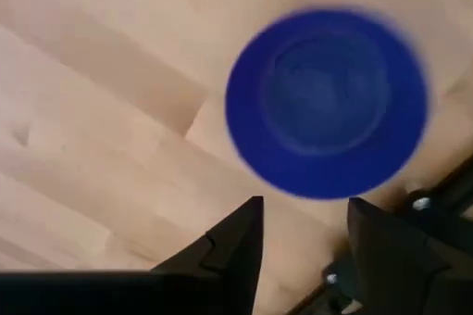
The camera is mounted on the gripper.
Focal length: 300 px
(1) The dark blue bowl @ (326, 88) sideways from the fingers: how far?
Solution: 2.1 centimeters to the right
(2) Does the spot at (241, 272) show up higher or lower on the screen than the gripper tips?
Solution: Lower
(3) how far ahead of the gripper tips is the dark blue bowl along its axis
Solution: 11.8 centimeters
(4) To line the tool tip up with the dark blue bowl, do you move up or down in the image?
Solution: Up
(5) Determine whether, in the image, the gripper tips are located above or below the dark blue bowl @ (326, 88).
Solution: Below
